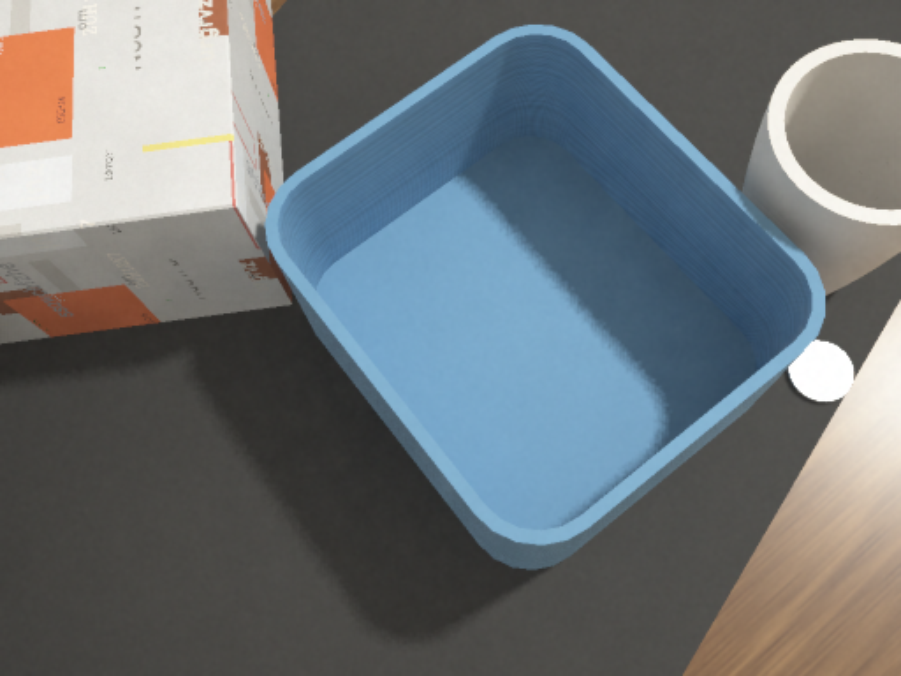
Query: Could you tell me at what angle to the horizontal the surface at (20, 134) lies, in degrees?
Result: About 0 deg.
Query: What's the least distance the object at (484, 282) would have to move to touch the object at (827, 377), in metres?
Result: About 0.008 m.
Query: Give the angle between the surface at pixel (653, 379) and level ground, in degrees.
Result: About 0 deg.
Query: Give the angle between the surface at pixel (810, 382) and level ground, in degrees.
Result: About 1 deg.
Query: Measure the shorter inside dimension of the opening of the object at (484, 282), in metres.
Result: About 0.112 m.
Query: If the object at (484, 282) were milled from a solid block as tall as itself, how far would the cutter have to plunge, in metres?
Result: About 0.059 m.
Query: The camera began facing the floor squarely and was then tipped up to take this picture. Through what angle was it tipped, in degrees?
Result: About 20 deg.
